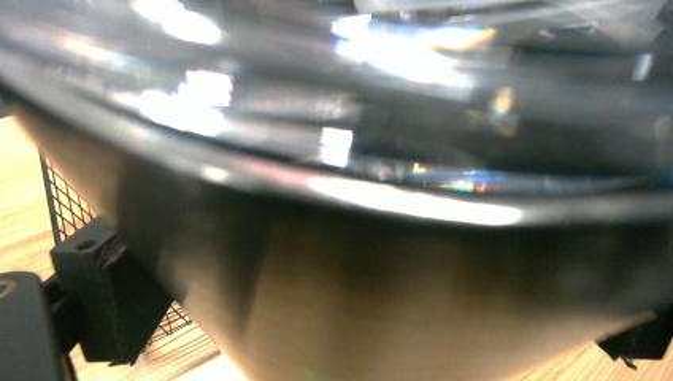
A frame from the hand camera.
- the point at 573,362-the point at 8,221 closer to camera: point at 573,362
- the point at 40,259 camera range (cm): 26.8
- closer to camera (the point at 0,142 vs the point at 37,235): point at 37,235
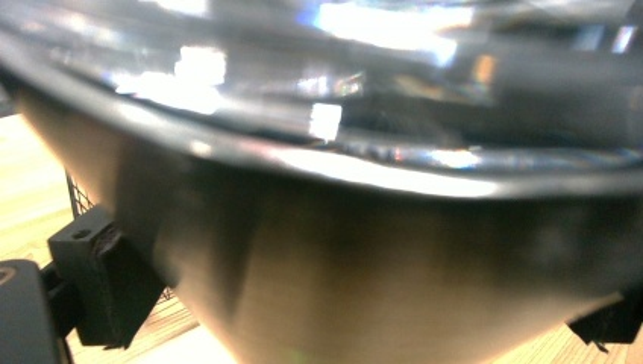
- the point at 26,163-the point at 543,348 closer to camera: point at 543,348
- the point at 18,232 camera range (cm): 28.5
